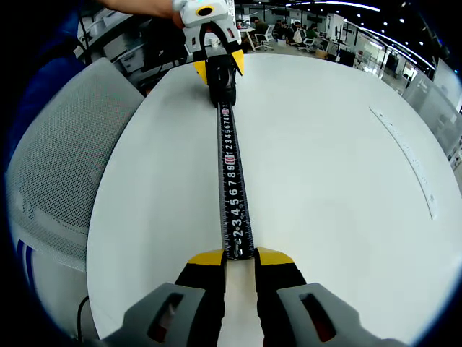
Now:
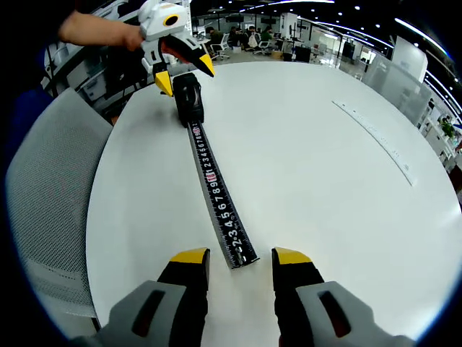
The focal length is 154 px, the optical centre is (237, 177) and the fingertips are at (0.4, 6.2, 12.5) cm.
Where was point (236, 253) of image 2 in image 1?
[233, 245]
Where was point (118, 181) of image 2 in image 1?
[139, 150]
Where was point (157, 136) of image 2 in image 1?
[188, 112]
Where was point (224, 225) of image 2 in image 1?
[230, 212]
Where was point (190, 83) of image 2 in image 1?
[224, 64]
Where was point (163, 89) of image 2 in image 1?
[198, 70]
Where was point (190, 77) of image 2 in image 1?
[225, 59]
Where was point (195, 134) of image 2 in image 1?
[224, 115]
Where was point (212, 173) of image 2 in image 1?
[232, 156]
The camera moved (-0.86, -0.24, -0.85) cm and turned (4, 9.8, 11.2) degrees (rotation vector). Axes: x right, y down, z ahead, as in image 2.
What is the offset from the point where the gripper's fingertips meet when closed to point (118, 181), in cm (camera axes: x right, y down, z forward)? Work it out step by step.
Match in image 1: (139, 150)
Lens distortion: too large to triangulate
Depth ≈ 19.1 cm
Right of the camera ≈ -19.1 cm
Down from the camera ≈ 0.7 cm
From the fingertips = (right, down, depth) - fingertips = (-19.1, 0.7, 19.1) - (0.4, 6.2, 12.5) = (-19.5, -5.5, 6.6) cm
If I closed now, would that point be between the fingertips? no
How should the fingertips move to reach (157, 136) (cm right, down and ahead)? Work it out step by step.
Match in image 1: (188, 112)
Lens distortion: too large to triangulate
Depth ≈ 24.5 cm
Right of the camera ≈ -14.4 cm
Down from the camera ≈ -7.3 cm
From the fingertips = (right, down, depth) - fingertips = (-14.4, -7.3, 24.5) - (0.4, 6.2, 12.5) = (-14.8, -13.5, 12.0) cm
If I closed now, would that point be between the fingertips? no
